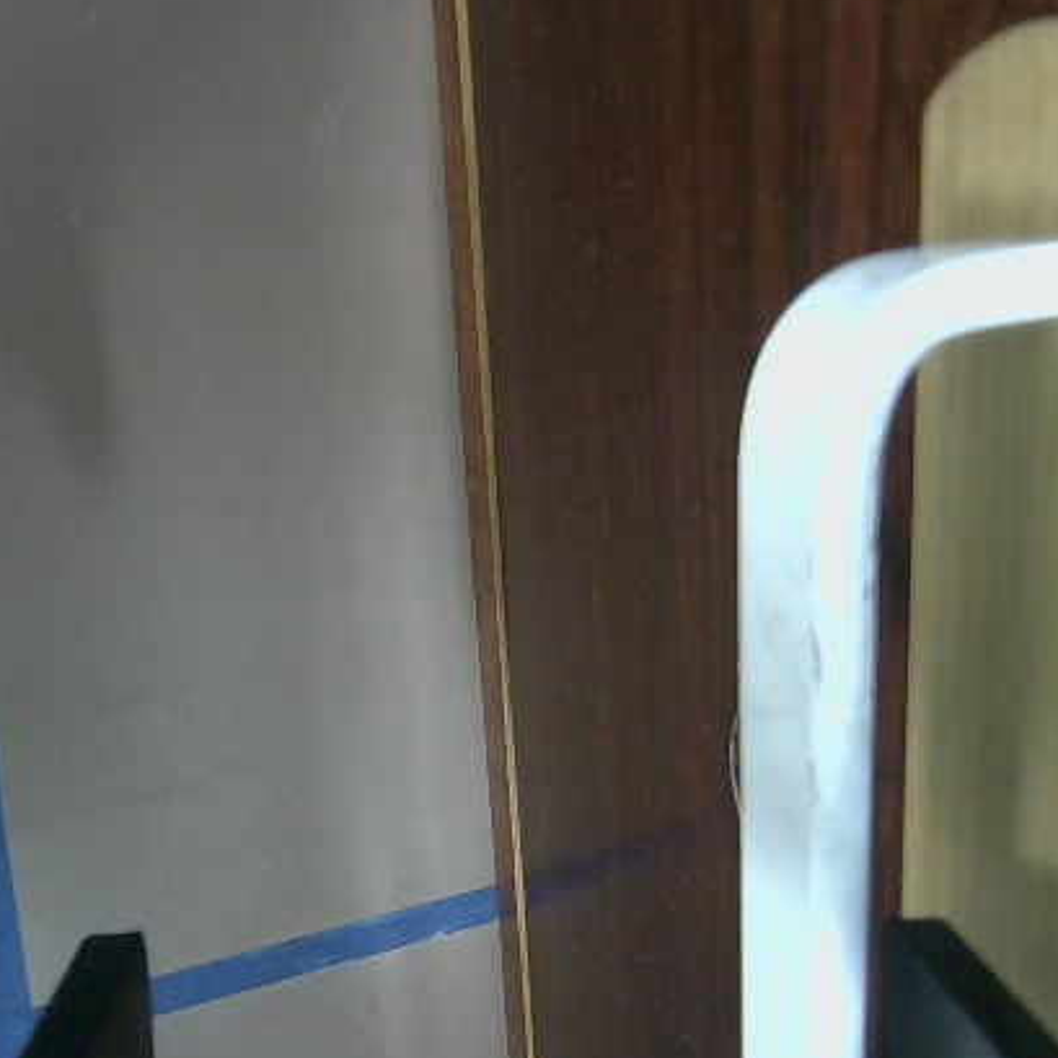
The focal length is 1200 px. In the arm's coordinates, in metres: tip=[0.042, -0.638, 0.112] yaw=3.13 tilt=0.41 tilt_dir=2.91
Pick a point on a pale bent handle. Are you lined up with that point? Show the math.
Pale bent handle: at (810, 676)
Going straight down, the gripper lands at: (264, 688)
Gap right in the picture ≈ 0.011 m
Gap up in the picture ≈ 0.049 m
Picture right, in the arm's axes = (cos(yaw), sin(yaw)) = (cos(3.13), sin(3.13)) = (-1.000, 0.012)
Picture up, in the arm's axes = (-sin(yaw), cos(yaw)) = (-0.012, -1.000)
Move = gap right × picture right + gap up × picture up = 0.011 × (-1.000, 0.012) + 0.049 × (-0.012, -1.000) = (-0.012, -0.049) m
Target = tip + move = (0.042, -0.638) + (-0.012, -0.049) = (0.030, -0.687) m
Length of the move = √((-0.012)² + (-0.049)²) = 0.050 m
Lined up (within 0.02 m)? 0.050 ≥ 0.02, so no
